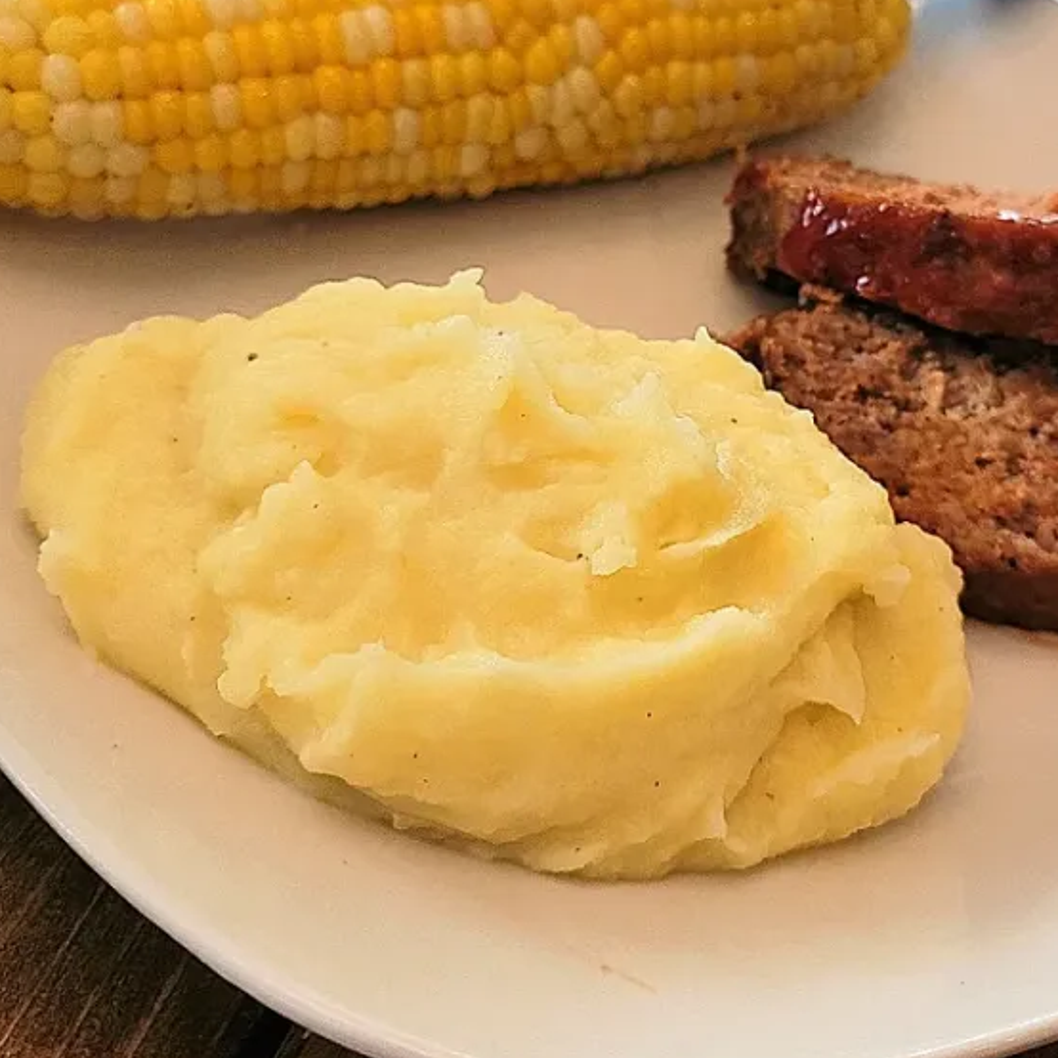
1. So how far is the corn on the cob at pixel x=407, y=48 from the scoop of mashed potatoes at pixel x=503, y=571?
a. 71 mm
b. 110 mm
b.
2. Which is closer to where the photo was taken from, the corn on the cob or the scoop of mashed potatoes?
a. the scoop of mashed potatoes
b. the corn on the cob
a.
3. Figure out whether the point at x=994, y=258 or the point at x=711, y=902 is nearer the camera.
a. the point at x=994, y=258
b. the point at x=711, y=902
b.
